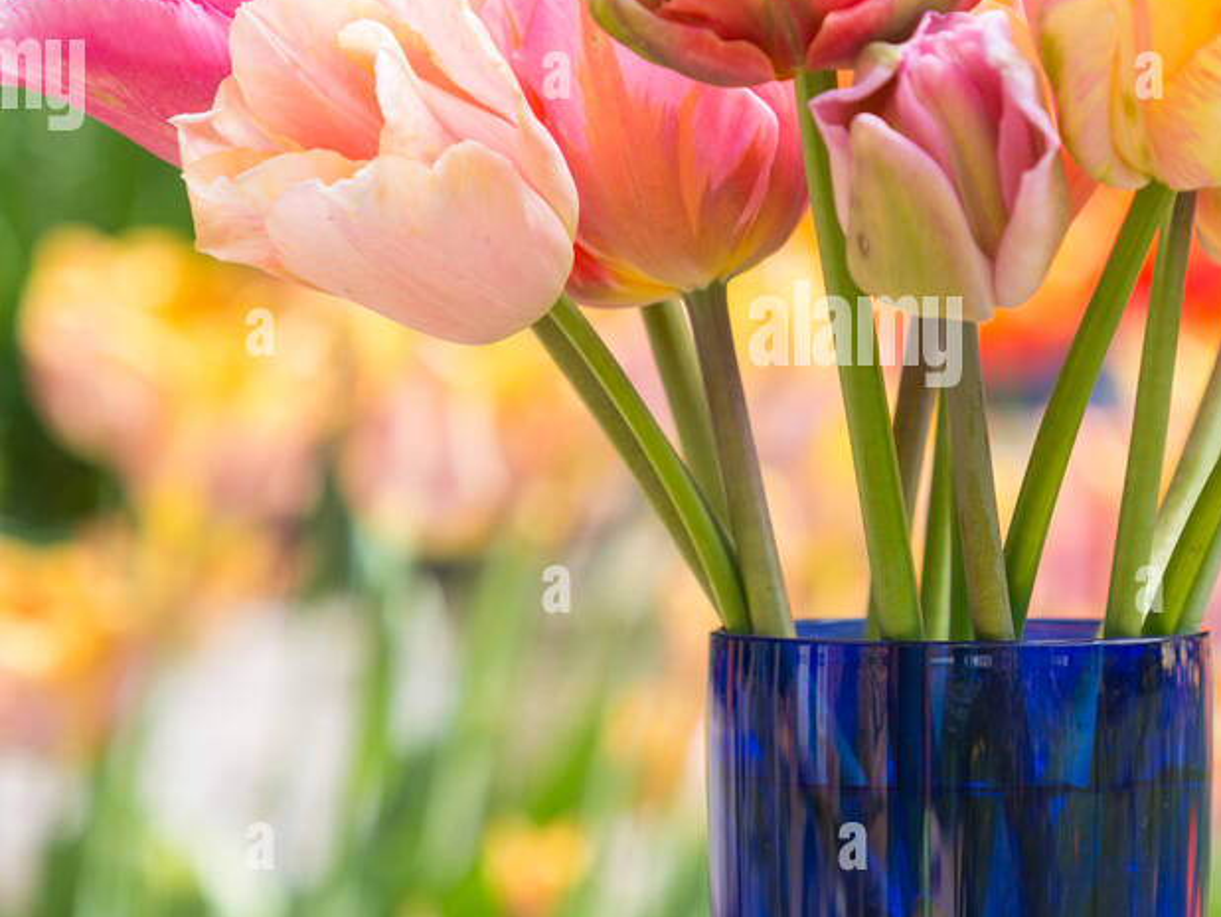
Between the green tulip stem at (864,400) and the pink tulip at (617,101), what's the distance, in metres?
0.07 m
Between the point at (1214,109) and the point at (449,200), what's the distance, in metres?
0.14 m
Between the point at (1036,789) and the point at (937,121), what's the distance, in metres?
0.13 m
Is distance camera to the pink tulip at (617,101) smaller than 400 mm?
no
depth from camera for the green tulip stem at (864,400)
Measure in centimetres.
82 cm
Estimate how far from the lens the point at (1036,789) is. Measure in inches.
32 in
